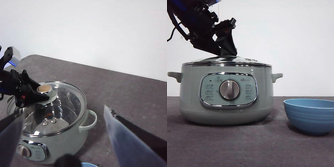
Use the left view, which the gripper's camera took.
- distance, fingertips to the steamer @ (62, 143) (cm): 30
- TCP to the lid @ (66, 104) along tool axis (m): 0.37
